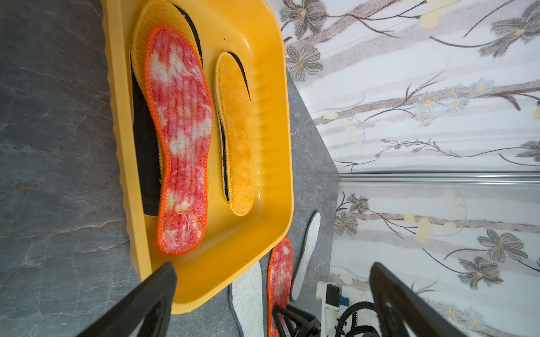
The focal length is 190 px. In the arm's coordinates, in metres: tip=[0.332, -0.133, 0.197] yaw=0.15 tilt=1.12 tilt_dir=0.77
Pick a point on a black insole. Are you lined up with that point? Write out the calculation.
Black insole: pixel (147, 151)
Going straight down, the gripper lands at: (119, 228)
Gap right in the picture ≈ 0.014 m
Gap up in the picture ≈ 0.075 m
Picture right, in the arm's axes = (cos(yaw), sin(yaw)) = (cos(0.15), sin(0.15)) = (0.989, 0.149)
Picture up, in the arm's axes = (-sin(yaw), cos(yaw)) = (-0.149, 0.989)
Move = gap right × picture right + gap up × picture up = 0.014 × (0.989, 0.149) + 0.075 × (-0.149, 0.989) = (0.003, 0.076) m
Target = tip + move = (0.332, -0.133) + (0.003, 0.076) = (0.335, -0.057) m
Length of the move = √(0.003² + 0.076²) = 0.076 m
Lined up (within 0.02 m)? 0.076 ≥ 0.02, so no
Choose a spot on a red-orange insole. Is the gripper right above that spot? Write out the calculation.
Red-orange insole: pixel (179, 98)
Going straight down, the gripper lands at: (119, 228)
Gap right in the picture ≈ 0.032 m
Gap up in the picture ≈ 0.129 m
Picture right, in the arm's axes = (cos(yaw), sin(yaw)) = (cos(0.15), sin(0.15)) = (0.989, 0.149)
Picture up, in the arm's axes = (-sin(yaw), cos(yaw)) = (-0.149, 0.989)
Move = gap right × picture right + gap up × picture up = 0.032 × (0.989, 0.149) + 0.129 × (-0.149, 0.989) = (0.012, 0.132) m
Target = tip + move = (0.332, -0.133) + (0.012, 0.132) = (0.344, -0.001) m
Length of the move = √(0.012² + 0.132²) = 0.133 m
Lined up (within 0.02 m)? 0.133 ≥ 0.02, so no
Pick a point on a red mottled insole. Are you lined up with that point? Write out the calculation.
Red mottled insole: pixel (280, 266)
Going straight down, the gripper lands at: (119, 228)
Gap right in the picture ≈ 0.292 m
Gap up in the picture ≈ -0.129 m
Picture right, in the arm's axes = (cos(yaw), sin(yaw)) = (cos(0.15), sin(0.15)) = (0.989, 0.149)
Picture up, in the arm's axes = (-sin(yaw), cos(yaw)) = (-0.149, 0.989)
Move = gap right × picture right + gap up × picture up = 0.292 × (0.989, 0.149) + (-0.129) × (-0.149, 0.989) = (0.308, -0.084) m
Target = tip + move = (0.332, -0.133) + (0.308, -0.084) = (0.640, -0.217) m
Length of the move = √(0.308² + (-0.084)²) = 0.319 m
Lined up (within 0.02 m)? 0.319 ≥ 0.02, so no
